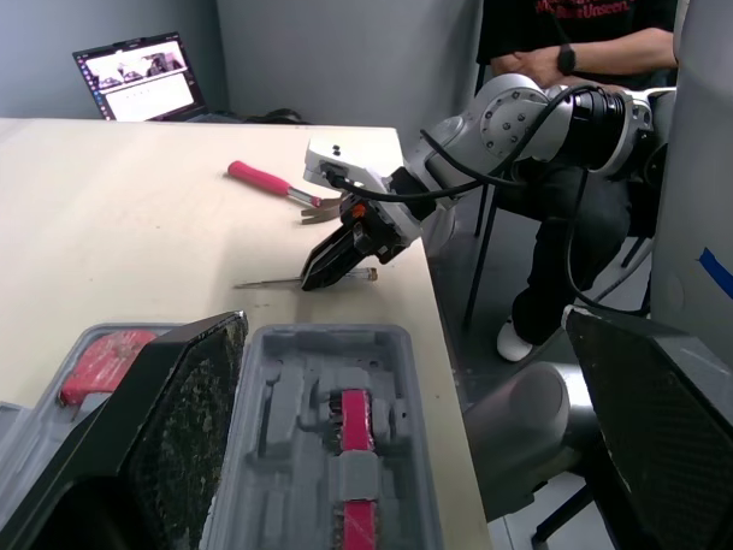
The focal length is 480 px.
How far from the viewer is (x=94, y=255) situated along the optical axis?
0.467 metres

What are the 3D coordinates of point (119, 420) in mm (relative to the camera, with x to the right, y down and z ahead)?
(-32, 19, 61)

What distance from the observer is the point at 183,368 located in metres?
0.071

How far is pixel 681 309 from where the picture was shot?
249 mm

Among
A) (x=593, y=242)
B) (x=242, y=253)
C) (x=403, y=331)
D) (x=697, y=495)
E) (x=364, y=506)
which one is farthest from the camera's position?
(x=593, y=242)

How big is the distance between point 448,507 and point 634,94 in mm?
313

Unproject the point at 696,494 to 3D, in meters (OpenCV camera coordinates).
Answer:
(0.045, 0.030, 0.064)

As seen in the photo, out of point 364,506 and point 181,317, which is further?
point 181,317

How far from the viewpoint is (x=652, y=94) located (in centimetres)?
34.6

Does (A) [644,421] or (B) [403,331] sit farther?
(B) [403,331]

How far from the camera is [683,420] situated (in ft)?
0.216

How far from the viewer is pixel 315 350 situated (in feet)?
1.142

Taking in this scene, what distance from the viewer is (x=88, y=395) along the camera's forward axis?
0.955ft

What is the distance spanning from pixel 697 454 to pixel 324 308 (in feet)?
1.137

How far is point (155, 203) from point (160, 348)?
0.528 m

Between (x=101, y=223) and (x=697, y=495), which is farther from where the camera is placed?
(x=101, y=223)

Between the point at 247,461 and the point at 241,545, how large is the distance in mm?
47

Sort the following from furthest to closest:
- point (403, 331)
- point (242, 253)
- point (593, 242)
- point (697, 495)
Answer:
point (593, 242)
point (242, 253)
point (403, 331)
point (697, 495)

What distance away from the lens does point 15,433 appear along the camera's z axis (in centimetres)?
28.3

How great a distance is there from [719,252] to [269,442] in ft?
0.855

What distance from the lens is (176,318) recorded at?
391 millimetres

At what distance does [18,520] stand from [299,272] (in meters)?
0.391

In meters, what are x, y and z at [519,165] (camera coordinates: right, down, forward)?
(0.121, -0.086, 0.374)
